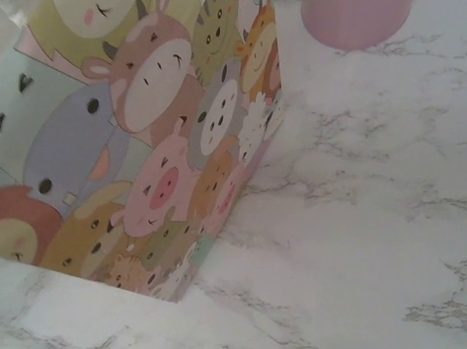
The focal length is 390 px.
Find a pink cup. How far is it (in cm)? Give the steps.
Position in the image: (346, 17)
Endpoints: (303, 18), (405, 18)
Apparent size = 405 - 303 = 102 px
Physical size ≈ 9.5 cm
Depth = focal length * physical size / apparent size = 390 * 9.5 / 102 = 36.3 cm
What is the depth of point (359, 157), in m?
0.358
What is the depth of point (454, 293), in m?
0.314
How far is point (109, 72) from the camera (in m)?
0.137
